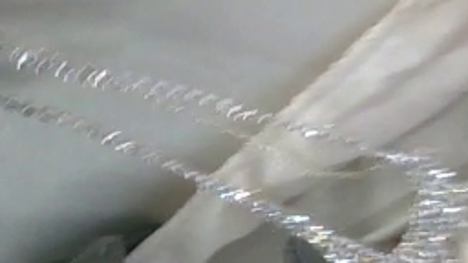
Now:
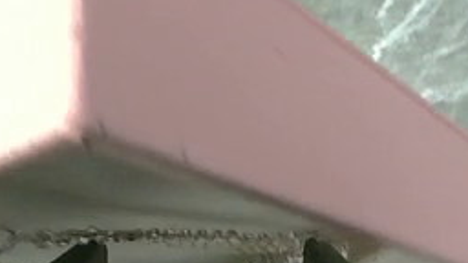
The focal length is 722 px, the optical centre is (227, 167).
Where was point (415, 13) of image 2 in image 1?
out of view
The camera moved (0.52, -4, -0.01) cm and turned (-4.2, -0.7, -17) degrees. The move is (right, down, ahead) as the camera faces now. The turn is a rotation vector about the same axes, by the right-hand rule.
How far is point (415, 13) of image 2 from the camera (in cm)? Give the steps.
In image 1: out of view, so can't triangulate
Depth by eye ≈ 31.4 cm
